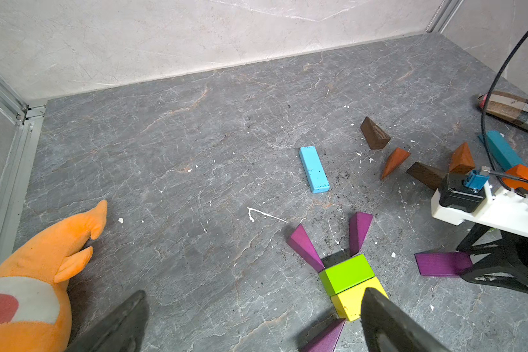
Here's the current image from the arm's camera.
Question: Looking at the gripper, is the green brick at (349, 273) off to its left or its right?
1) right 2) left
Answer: 1

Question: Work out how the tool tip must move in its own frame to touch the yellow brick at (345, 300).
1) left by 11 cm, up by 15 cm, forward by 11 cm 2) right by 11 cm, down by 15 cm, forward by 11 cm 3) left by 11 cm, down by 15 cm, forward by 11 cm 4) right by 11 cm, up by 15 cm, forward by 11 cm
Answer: 2

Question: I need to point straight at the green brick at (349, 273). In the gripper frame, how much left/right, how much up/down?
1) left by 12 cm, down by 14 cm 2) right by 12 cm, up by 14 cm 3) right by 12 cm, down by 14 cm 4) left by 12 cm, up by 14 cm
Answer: 3

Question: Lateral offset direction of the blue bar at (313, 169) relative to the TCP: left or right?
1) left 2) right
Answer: 2

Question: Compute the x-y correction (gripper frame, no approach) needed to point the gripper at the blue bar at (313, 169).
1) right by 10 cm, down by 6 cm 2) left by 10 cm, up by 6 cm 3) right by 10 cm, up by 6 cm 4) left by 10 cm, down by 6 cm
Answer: 1

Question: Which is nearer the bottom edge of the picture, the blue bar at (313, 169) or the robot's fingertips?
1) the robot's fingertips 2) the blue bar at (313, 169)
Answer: 1

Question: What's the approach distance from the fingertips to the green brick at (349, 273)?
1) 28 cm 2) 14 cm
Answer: 2

